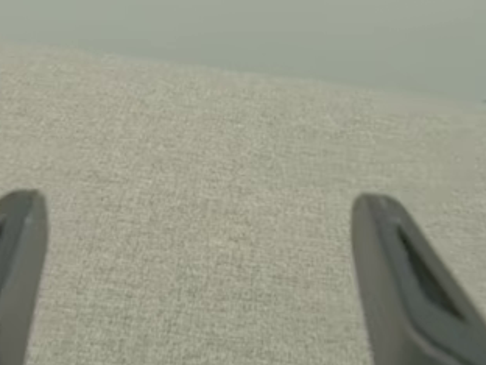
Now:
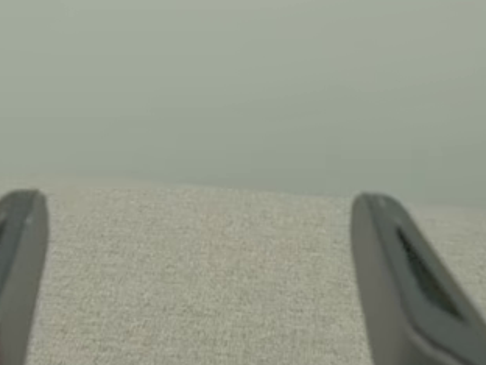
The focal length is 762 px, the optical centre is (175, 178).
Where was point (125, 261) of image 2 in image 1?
[31, 123]
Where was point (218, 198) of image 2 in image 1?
[143, 66]
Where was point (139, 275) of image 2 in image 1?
[45, 137]
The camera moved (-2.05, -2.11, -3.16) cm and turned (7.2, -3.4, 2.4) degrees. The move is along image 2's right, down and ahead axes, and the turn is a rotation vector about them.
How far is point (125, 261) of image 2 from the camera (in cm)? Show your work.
Match in image 1: (31, 123)
Lens distortion: small
With the camera's turn undone = (31, 123) rotated by (-7.2, 3.4, -2.4) degrees = (77, 224)
Disparity in x = 77 − 125 = -48 px
Pixels from centre = 77 − 175 = -98 px
Depth = (focal length × move right − pixels from centre × move ahead) / disparity = (762 × (-2.05) − (-98) × (-3.16)) / (-48) = (-1562.1 − 309.68) / (-48) = -1871.78 / (-48) = 39.0 cm
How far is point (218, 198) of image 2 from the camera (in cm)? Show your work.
Match in image 1: (143, 66)
Lens distortion: small
With the camera's turn undone = (143, 66) rotated by (-7.2, 3.4, -2.4) degrees = (186, 163)
Disparity in y = 163 − 198 = -35 px
Pixels from centre = 163 − 178 = -15 px
Depth = (focal length × move down − pixels from centre × move ahead) / disparity = (762 × (-2.11) − (-15) × (-3.16)) / (-35) = (-1607.82 − 47.4) / (-35) = -1655.22 / (-35) = 47.3 cm
